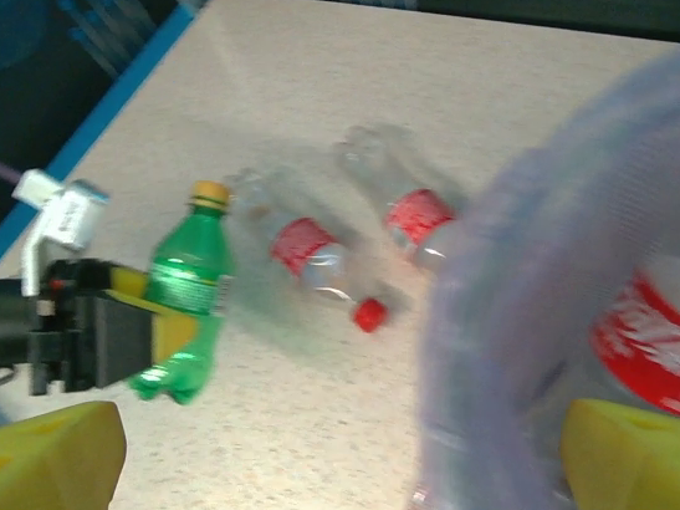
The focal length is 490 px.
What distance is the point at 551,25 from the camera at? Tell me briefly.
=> The depth of the point at 551,25 is 58.1 cm.
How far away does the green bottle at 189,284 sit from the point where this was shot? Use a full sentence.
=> The distance from the camera to the green bottle at 189,284 comes out to 33.9 cm.
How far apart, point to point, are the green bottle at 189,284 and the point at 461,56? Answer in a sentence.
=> The real-world distance between the green bottle at 189,284 and the point at 461,56 is approximately 45.1 cm.
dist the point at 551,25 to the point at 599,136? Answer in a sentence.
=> Measured point to point, the point at 551,25 and the point at 599,136 are 50.3 cm apart.
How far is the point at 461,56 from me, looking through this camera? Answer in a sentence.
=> From the lens, the point at 461,56 is about 59.8 cm away.
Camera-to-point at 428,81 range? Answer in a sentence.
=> The point at 428,81 lies at roughly 59.5 cm from the camera.
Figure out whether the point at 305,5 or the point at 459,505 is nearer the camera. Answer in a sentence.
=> Of the point at 459,505 and the point at 305,5, nearest the camera position is the point at 459,505.
